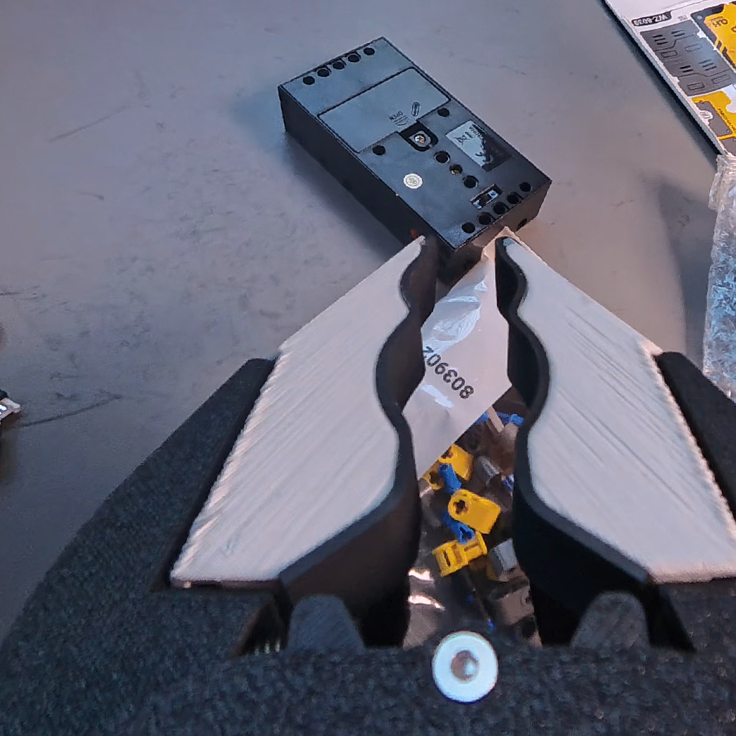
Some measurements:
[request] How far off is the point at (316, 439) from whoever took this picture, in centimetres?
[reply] 8.4 centimetres
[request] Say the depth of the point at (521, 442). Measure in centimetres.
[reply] 7.9 centimetres
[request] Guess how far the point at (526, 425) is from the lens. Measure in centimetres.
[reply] 8.4 centimetres
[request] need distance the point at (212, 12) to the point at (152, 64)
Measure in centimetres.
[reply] 4.5 centimetres
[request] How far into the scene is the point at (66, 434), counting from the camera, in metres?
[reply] 0.204 metres
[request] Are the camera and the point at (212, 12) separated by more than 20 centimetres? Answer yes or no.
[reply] yes
